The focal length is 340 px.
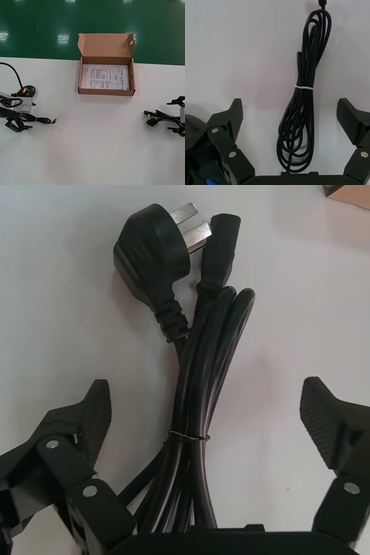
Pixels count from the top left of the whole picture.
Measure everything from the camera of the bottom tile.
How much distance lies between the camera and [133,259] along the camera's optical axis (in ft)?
0.28

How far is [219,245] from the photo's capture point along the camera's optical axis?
0.297 feet

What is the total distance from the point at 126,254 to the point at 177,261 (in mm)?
13

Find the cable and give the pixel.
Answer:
(202, 362)

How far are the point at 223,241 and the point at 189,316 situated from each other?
2.2 centimetres

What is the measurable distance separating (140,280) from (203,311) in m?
0.02

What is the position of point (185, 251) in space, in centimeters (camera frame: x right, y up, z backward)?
(0.0, 2.9, -8.3)

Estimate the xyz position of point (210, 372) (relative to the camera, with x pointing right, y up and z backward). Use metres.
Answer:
(0.007, -0.001, -0.086)

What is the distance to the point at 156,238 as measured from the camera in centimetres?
8.1

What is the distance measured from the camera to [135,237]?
0.270 feet

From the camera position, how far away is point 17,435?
8.6cm

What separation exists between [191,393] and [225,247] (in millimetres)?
40

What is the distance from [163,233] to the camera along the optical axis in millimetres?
81

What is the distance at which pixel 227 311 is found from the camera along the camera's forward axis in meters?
0.09

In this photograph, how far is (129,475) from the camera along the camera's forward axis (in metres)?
0.10
